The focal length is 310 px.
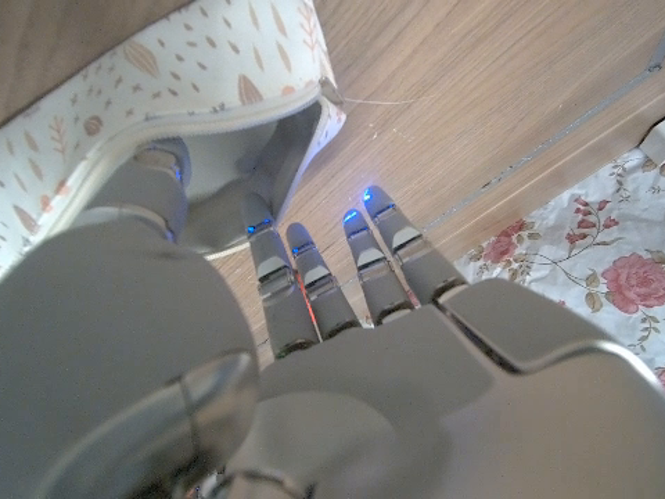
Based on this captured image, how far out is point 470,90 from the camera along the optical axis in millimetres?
229

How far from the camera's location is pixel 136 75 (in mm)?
112

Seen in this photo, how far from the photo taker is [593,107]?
0.33 m

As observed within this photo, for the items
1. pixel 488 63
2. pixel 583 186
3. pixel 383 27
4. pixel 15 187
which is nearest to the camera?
pixel 15 187

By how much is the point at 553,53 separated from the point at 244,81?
0.799ft

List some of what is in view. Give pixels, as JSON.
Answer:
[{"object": "pen bag", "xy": [110, 97]}]

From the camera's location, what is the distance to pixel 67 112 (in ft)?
0.40

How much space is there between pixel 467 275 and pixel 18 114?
641mm

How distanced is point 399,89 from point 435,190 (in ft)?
0.52

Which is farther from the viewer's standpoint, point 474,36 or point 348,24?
point 474,36

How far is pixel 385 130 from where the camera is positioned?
228 mm

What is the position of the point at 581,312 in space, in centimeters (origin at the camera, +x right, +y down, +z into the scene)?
(40.1, 9.4, 49.1)

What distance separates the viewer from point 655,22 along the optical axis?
9.98 inches

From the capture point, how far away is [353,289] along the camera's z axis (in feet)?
1.67

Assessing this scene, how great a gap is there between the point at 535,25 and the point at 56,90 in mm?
265

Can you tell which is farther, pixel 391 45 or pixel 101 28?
pixel 391 45

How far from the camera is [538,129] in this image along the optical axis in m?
0.32

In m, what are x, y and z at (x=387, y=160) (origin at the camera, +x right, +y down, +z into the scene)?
(0.045, -0.067, 0.257)
